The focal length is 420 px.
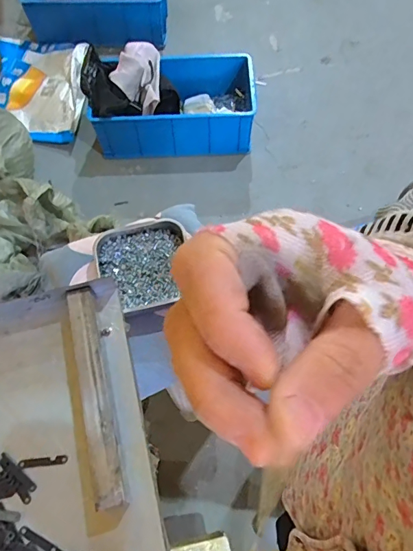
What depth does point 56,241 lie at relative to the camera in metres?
1.473

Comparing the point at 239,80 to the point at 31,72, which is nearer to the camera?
the point at 239,80

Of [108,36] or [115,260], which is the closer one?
[115,260]

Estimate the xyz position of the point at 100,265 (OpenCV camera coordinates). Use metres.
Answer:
(-0.204, -0.019, 0.811)

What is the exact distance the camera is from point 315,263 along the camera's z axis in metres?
0.145

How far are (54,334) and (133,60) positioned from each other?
1295 mm

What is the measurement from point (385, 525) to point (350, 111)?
1.633m

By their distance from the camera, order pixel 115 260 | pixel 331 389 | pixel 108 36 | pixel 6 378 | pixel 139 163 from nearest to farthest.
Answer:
1. pixel 331 389
2. pixel 6 378
3. pixel 115 260
4. pixel 139 163
5. pixel 108 36

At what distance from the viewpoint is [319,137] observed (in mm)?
1632

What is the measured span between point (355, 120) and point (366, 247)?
1643 mm

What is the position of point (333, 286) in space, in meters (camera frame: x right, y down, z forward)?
(0.044, 0.004, 0.144)

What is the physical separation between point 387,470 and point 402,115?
1.690 m

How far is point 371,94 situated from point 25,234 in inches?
53.91

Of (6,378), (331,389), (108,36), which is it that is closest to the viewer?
(331,389)

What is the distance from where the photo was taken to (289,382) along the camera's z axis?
0.121 m

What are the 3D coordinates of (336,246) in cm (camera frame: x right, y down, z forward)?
(4.6, -1.0, 14.8)

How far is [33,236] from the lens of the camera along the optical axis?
142.8 cm

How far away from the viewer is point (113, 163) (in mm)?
1639

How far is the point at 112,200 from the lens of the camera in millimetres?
1554

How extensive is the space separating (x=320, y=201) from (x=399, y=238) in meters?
1.527

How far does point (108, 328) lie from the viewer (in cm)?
51.5

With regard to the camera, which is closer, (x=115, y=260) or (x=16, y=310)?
(x=16, y=310)

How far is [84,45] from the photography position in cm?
170.7
